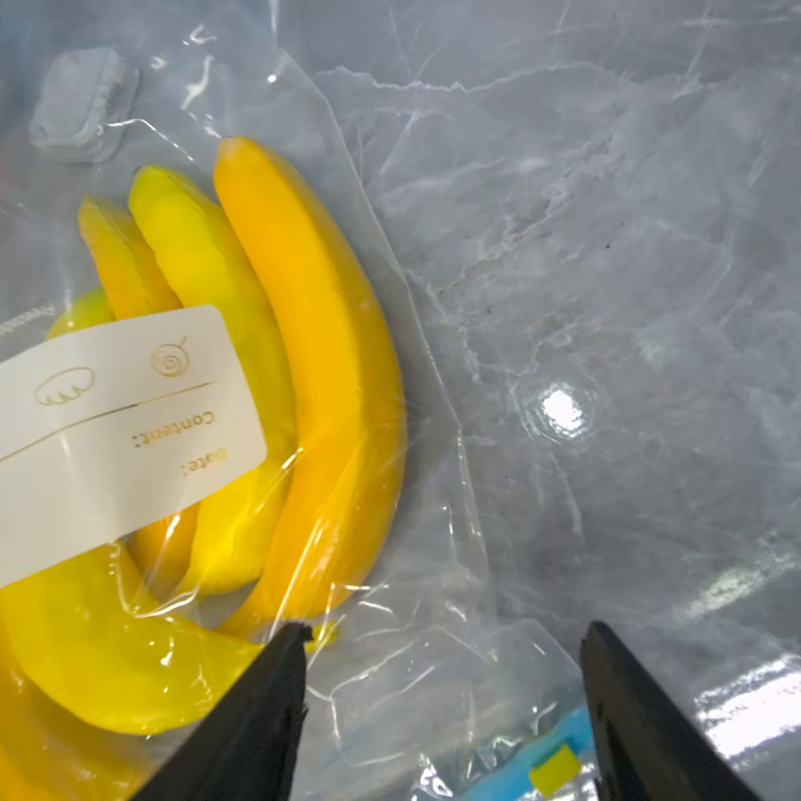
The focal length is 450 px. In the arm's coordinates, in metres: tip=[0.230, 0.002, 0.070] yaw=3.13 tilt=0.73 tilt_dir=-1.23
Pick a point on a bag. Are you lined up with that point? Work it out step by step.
Bag: pixel (428, 693)
Where the gripper would land if lowered vertically: (499, 590)
Gap right in the picture ≈ -0.025 m
Gap up in the picture ≈ -0.032 m
Picture right, in the arm's axes = (cos(yaw), sin(yaw)) = (cos(3.13), sin(3.13)) = (-1.000, 0.012)
Picture up, in the arm's axes = (-sin(yaw), cos(yaw)) = (-0.012, -1.000)
Move = gap right * picture right + gap up * picture up = -0.025 * (-1.000, 0.012) + (-0.032) * (-0.012, -1.000) = (0.025, 0.032) m
New position = tip + move = (0.230, 0.002) + (0.025, 0.032) = (0.255, 0.034) m
Distance to move = sqrt(0.025^2 + 0.032^2) = 0.041 m
Lined up (within 0.02 m)? 0.041 >= 0.02, so no
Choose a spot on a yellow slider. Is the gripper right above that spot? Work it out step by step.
Yellow slider: pixel (555, 771)
Where the gripper would land if lowered vertically: (499, 590)
Gap right in the picture ≈ 0.017 m
Gap up in the picture ≈ -0.045 m
Picture right, in the arm's axes = (cos(yaw), sin(yaw)) = (cos(3.13), sin(3.13)) = (-1.000, 0.012)
Picture up, in the arm's axes = (-sin(yaw), cos(yaw)) = (-0.012, -1.000)
Move = gap right * picture right + gap up * picture up = 0.017 * (-1.000, 0.012) + (-0.045) * (-0.012, -1.000) = (-0.016, 0.045) m
New position = tip + move = (0.230, 0.002) + (-0.016, 0.045) = (0.214, 0.047) m
Distance to move = sqrt((-0.016)^2 + 0.045^2) = 0.048 m
Lined up (within 0.02 m)? 0.048 >= 0.02, so no
